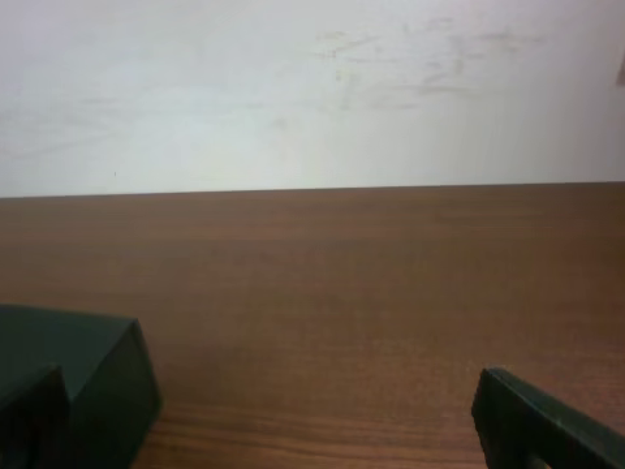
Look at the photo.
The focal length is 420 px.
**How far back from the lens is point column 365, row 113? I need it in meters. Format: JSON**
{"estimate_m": 0.587}

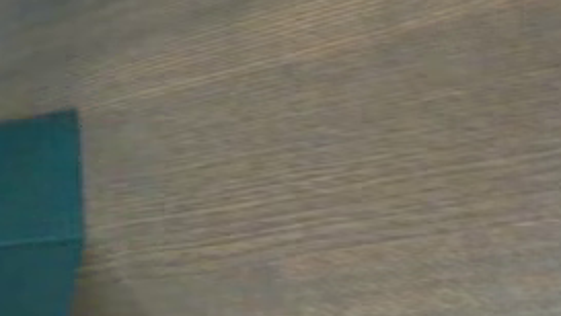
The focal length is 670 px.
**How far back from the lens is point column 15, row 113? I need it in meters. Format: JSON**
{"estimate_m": 0.435}

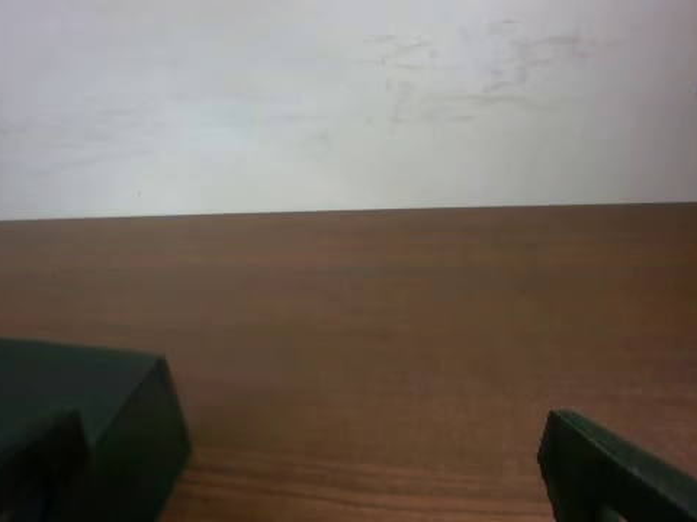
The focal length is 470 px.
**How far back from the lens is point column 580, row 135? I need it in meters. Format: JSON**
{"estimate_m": 0.578}

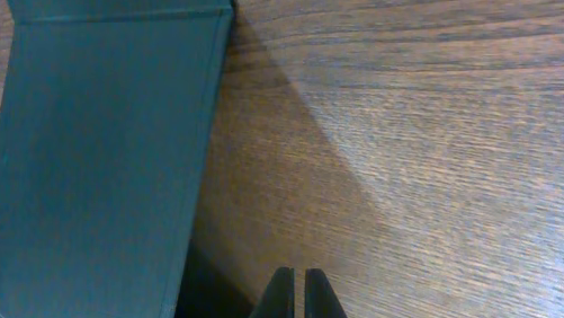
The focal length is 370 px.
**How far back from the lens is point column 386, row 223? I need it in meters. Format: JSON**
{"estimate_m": 0.141}

